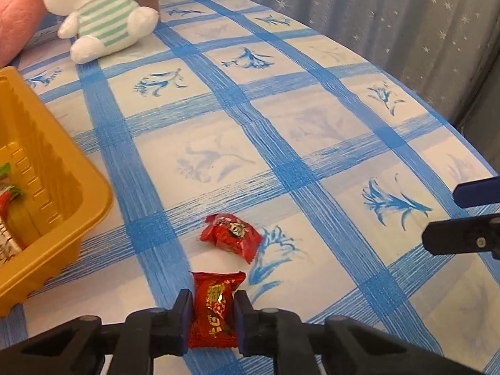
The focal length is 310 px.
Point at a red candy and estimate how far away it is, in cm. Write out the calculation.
Position in the image: (215, 312)
Opposite edges: (214, 348), (219, 273)
Span in the image = √((219 - 214)² + (348 - 273)²) = 75 px
Real span ≈ 3.8 cm
Depth = focal length · real span / span in the image = 310 · 3.8 / 75 = 15.7 cm
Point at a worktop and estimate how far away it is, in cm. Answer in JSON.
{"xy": [306, 124], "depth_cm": 26.5}
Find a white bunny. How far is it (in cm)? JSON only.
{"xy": [101, 7], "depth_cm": 28.5}
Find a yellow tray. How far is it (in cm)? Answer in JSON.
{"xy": [47, 157], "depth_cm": 17.8}
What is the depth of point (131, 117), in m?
0.267
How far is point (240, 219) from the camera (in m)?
0.210
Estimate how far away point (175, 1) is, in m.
0.471
